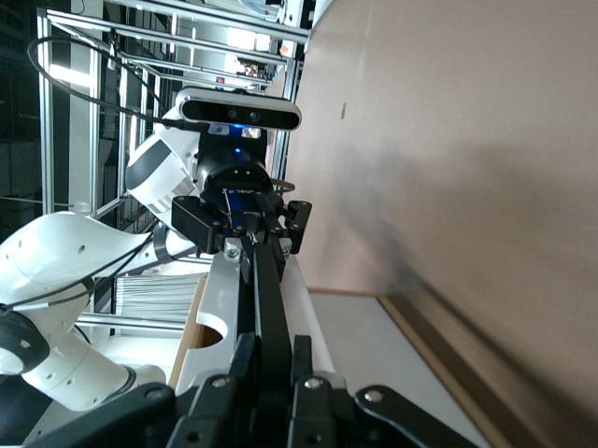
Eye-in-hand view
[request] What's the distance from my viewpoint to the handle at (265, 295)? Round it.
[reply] Estimated at 18 cm.
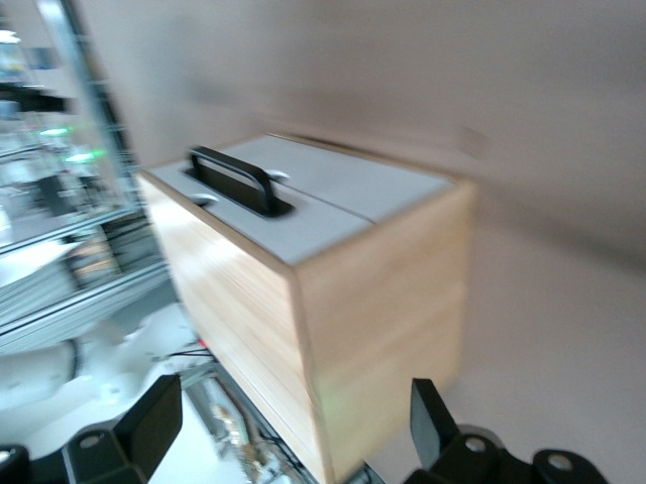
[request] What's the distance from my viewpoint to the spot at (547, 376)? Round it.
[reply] Estimated at 36 cm.
